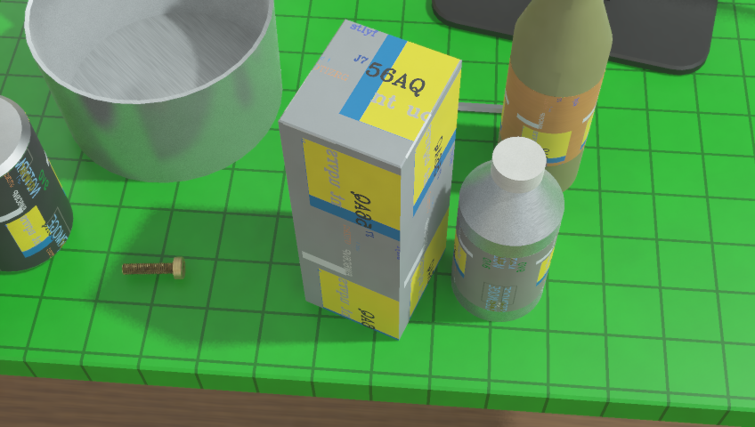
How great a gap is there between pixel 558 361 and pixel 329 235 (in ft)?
0.592

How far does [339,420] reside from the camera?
1473mm

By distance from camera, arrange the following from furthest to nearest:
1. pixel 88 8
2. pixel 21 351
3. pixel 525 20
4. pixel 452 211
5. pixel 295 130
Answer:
1. pixel 88 8
2. pixel 452 211
3. pixel 21 351
4. pixel 525 20
5. pixel 295 130

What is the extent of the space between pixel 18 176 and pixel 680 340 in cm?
43.3

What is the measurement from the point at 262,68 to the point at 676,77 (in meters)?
0.318

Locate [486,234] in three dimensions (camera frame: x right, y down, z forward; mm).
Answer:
(63, 12, 601)

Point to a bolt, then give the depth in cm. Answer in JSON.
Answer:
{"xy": [158, 268], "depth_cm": 69.8}

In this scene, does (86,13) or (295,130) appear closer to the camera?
(295,130)

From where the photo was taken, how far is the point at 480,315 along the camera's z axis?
68.3 centimetres

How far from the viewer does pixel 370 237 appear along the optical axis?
22.83 inches

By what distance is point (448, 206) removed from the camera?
0.664 m

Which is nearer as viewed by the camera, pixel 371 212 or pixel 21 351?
pixel 371 212

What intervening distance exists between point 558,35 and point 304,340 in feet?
0.833

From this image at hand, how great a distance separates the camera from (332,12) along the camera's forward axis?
833 mm

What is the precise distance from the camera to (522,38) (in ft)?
2.050

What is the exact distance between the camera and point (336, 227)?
58.9 centimetres

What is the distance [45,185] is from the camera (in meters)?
0.669

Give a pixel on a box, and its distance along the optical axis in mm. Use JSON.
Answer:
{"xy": [371, 173], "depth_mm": 525}

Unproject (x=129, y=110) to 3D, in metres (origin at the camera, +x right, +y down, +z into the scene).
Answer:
(-0.161, -0.067, 0.672)
